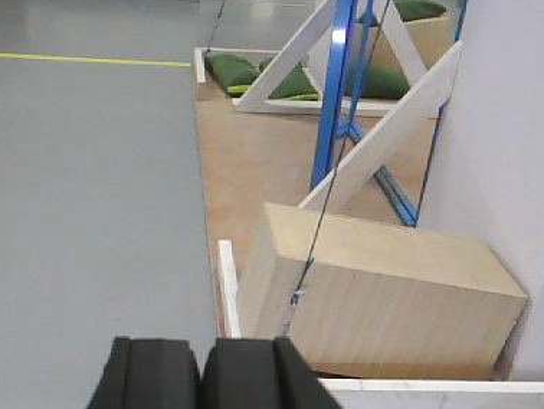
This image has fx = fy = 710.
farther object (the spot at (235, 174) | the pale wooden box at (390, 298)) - The spot at (235, 174)
